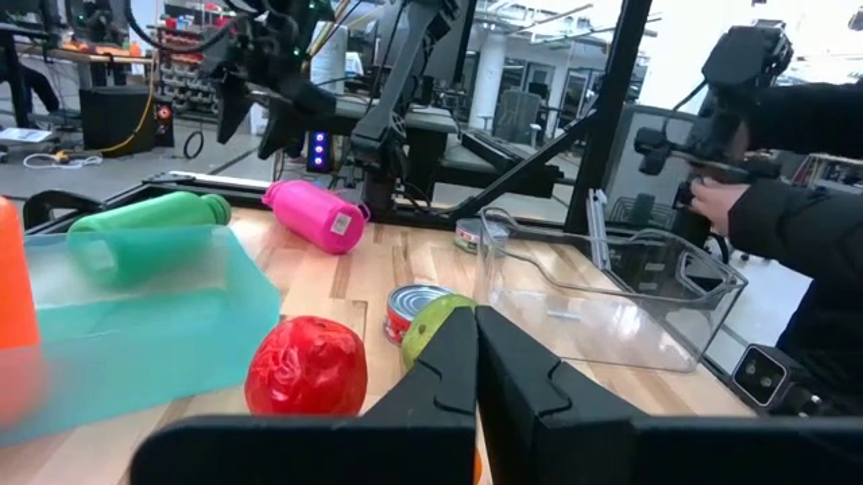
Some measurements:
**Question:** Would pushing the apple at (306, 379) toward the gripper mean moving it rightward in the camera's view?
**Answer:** yes

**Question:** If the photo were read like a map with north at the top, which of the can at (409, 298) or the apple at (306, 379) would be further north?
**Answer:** the can

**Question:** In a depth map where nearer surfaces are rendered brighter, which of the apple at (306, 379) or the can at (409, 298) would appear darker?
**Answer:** the can

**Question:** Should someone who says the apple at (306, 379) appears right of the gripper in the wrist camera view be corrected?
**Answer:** yes

